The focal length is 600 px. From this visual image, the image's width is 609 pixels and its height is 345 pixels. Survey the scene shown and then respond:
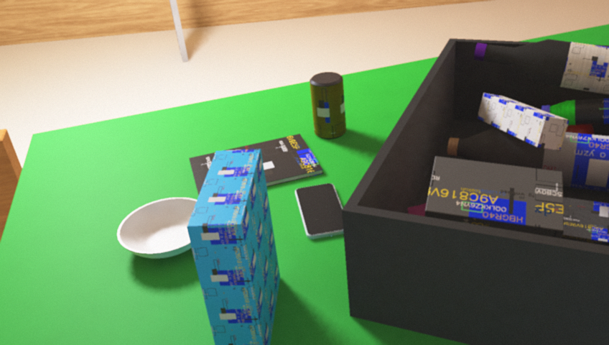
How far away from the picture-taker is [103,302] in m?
0.859

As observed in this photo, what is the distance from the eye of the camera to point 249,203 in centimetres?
67.1

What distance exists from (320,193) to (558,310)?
468 millimetres

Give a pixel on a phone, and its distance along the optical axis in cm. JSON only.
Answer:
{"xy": [320, 210], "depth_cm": 98.8}

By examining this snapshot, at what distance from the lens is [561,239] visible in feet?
2.034

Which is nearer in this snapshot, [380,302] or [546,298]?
[546,298]

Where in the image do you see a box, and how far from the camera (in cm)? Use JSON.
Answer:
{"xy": [523, 121], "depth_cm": 90.3}

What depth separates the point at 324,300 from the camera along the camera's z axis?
820mm

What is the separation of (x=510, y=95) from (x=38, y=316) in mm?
903

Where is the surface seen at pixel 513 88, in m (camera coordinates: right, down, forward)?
(0.399, -0.160, 1.149)

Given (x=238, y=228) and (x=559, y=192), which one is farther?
(x=559, y=192)

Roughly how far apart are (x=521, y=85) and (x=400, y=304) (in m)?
0.593

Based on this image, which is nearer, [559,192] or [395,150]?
[559,192]

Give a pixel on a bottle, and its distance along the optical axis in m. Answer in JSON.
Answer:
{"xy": [554, 63], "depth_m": 0.998}

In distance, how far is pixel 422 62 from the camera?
4.995 ft

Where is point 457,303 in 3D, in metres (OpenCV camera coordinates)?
(0.180, 0.154, 0.704)

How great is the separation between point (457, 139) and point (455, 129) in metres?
0.162

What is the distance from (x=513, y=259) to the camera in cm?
64.1

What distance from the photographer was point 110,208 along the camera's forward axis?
3.518 ft

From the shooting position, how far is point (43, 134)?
4.487 ft
